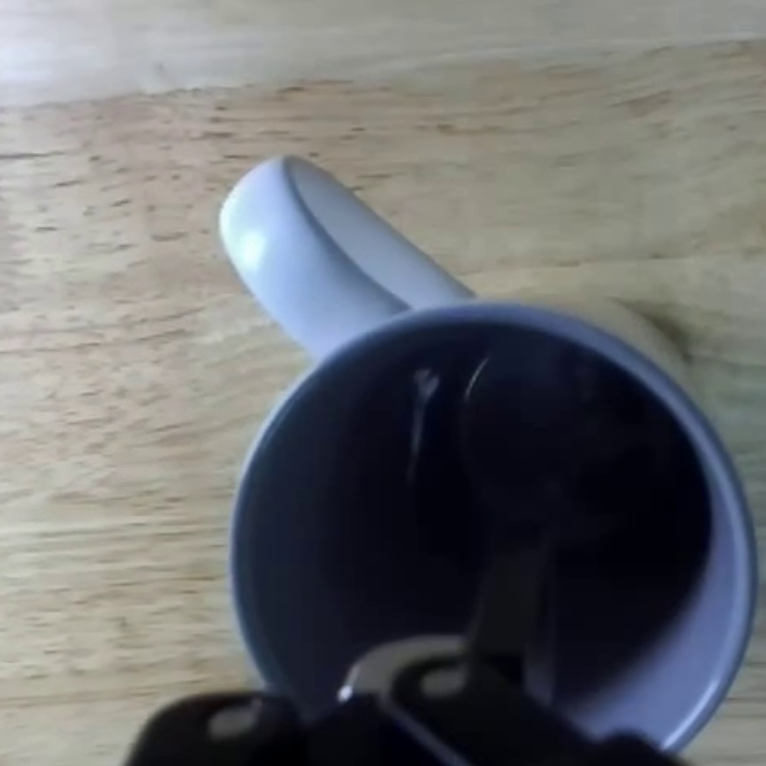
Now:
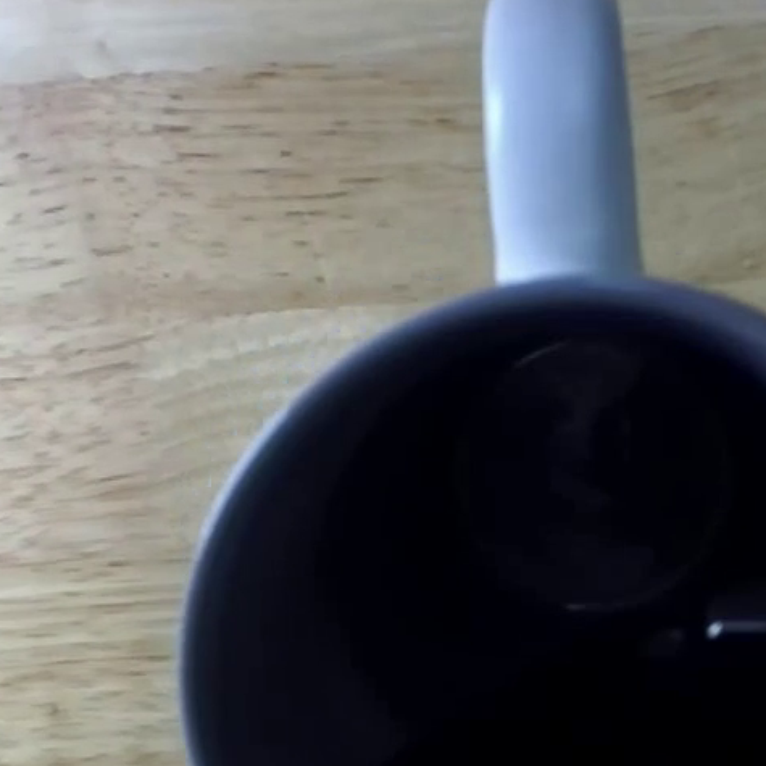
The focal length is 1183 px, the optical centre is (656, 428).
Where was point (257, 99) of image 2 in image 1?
[288, 110]
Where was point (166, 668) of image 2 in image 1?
[216, 587]
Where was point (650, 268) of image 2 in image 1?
[614, 247]
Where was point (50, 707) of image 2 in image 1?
[119, 621]
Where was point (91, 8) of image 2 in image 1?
[150, 37]
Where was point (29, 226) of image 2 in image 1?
[100, 217]
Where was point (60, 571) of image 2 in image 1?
[127, 505]
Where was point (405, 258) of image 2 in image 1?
[412, 241]
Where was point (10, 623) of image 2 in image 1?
[85, 549]
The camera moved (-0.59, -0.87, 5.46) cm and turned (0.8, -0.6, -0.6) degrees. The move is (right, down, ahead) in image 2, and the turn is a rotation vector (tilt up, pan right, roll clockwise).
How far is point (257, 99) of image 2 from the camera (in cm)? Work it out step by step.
Match in image 1: (288, 110)
Lens distortion: small
With the camera's turn undone = (288, 110) rotated by (-0.8, 0.6, 0.6) degrees = (306, 125)
Shift in x = 306 − 257 = 49 px
Pixels from centre = 306 − 656 = -350 px
Depth = (focal length × move right − pixels from centre × move ahead) / shift = (1183 × (-0.59) − (-350) × 5.46) / 49 = (-697.97 − (-1911)) / 49 = 1213.03 / 49 = 24.8 cm
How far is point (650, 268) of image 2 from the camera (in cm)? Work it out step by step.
Match in image 1: (614, 247)
Lens distortion: small
With the camera's turn undone = (614, 247) rotated by (-0.8, 0.6, 0.6) degrees = (628, 264)
Shift in x = 628 − 650 = -22 px
Pixels from centre = 628 − 656 = -28 px
Depth = (focal length × move right − pixels from centre × move ahead) / shift = (1183 × (-0.59) − (-28) × 5.46) / (-22) = (-697.97 − (-152.88)) / (-22) = -545.09 / (-22) = 24.8 cm
